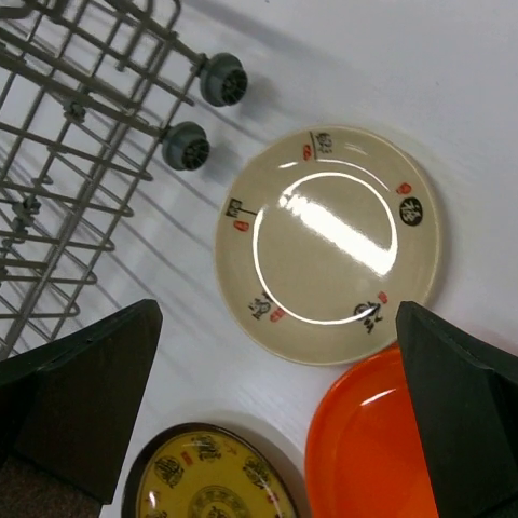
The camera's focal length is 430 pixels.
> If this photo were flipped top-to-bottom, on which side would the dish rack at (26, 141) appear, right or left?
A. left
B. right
A.
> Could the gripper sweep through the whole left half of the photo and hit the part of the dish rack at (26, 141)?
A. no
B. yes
B.
